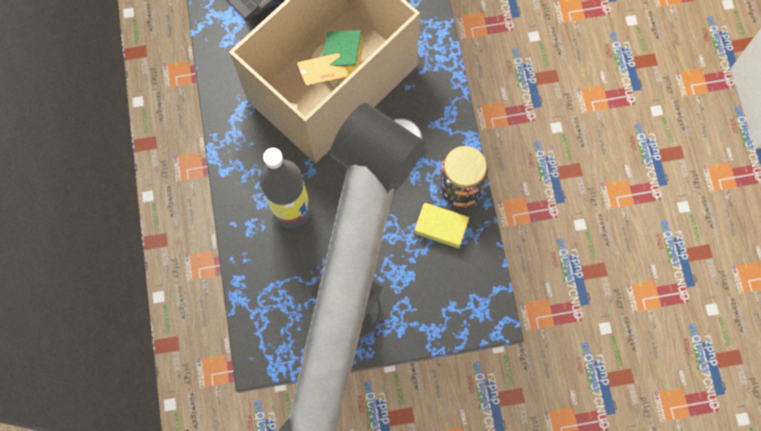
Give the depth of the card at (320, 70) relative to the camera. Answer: 185 cm
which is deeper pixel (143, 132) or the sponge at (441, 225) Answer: pixel (143, 132)
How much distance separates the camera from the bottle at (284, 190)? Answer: 170 cm
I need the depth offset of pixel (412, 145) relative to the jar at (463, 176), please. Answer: -57 cm
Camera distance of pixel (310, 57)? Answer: 200 cm
